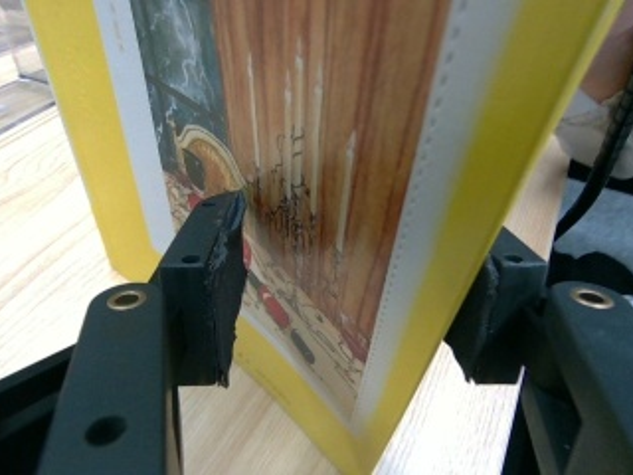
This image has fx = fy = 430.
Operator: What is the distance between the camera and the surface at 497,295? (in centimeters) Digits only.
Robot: 7.6
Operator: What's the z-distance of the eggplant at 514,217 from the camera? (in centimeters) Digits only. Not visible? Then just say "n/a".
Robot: n/a
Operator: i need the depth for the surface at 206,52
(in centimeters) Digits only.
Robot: 9.2
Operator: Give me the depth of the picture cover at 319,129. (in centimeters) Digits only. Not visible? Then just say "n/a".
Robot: 8.1
